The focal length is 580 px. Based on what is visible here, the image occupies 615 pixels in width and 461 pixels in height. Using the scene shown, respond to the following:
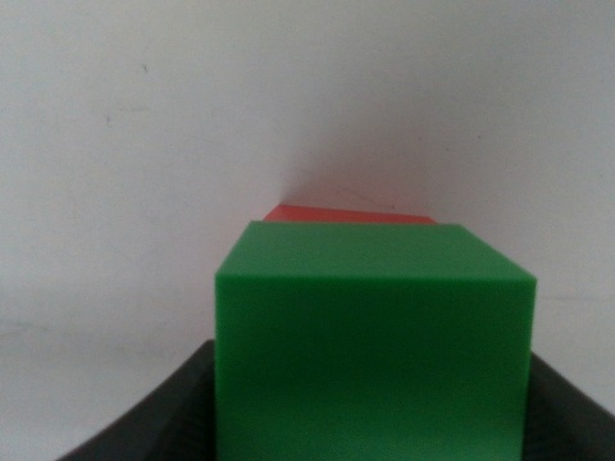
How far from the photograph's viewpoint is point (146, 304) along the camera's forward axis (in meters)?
0.185

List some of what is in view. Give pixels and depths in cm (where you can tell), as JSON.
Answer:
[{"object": "red cube", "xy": [347, 214]}, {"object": "green cube", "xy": [374, 346], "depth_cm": 9.4}]

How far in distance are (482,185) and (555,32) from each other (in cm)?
5.0

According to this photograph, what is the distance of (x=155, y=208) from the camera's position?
182 mm

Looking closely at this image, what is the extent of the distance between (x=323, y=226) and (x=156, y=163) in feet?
0.202

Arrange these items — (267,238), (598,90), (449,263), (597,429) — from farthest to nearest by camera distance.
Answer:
(598,90)
(267,238)
(449,263)
(597,429)

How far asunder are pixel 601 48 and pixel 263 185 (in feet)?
0.363

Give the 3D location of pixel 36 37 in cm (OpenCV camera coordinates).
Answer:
(-8.2, -5.8, 17.7)

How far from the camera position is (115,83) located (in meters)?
0.178

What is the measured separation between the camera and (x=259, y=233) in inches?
5.18

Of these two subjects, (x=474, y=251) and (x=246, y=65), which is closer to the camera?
(x=474, y=251)

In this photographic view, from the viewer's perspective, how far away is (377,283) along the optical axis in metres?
0.093

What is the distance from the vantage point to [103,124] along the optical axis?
17.9cm

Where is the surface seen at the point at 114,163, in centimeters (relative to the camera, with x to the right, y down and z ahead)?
(-5.9, -2.1, 18.0)

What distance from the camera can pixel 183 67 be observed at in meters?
0.177

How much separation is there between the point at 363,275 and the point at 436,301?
0.013 meters

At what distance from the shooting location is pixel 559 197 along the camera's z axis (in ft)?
0.588

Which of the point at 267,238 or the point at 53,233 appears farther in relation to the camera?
the point at 53,233
